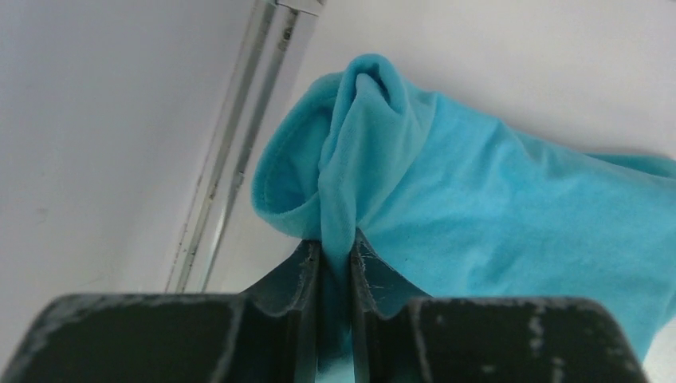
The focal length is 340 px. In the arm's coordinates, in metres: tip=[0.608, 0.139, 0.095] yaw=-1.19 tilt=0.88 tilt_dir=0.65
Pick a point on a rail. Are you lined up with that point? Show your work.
Rail: at (240, 136)
Going straight down, the gripper lands at: (373, 217)
Error right in the image ≈ -0.104 m
Error up in the image ≈ 0.058 m
Image right, in the arm's axes = (cos(yaw), sin(yaw)) = (cos(-1.19), sin(-1.19)) = (0.372, -0.928)
Image up, in the arm's axes = (-sin(yaw), cos(yaw)) = (0.928, 0.372)
Move = error right × image right + error up × image up = -0.104 × (0.372, -0.928) + 0.058 × (0.928, 0.372) = (0.015, 0.118) m
New position = tip + move = (0.608, 0.139) + (0.015, 0.118) = (0.623, 0.257) m
Length of the move = √(0.015² + 0.118²) = 0.119 m
Lined up (within 0.02 m)? 0.119 ≥ 0.02, so no
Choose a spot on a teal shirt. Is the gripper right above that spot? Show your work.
Teal shirt: at (510, 200)
Going straight down, the gripper lands at: (373, 217)
Error right in the image ≈ 0.079 m
Error up in the image ≈ 0.014 m
Image right, in the arm's axes = (cos(yaw), sin(yaw)) = (cos(-1.19), sin(-1.19)) = (0.372, -0.928)
Image up, in the arm's axes = (-sin(yaw), cos(yaw)) = (0.928, 0.372)
Move = error right × image right + error up × image up = 0.079 × (0.372, -0.928) + 0.014 × (0.928, 0.372) = (0.042, -0.068) m
New position = tip + move = (0.608, 0.139) + (0.042, -0.068) = (0.650, 0.071) m
Length of the move = √(0.042² + (-0.068)²) = 0.080 m
Lined up (within 0.02 m)? 0.080 ≥ 0.02, so no
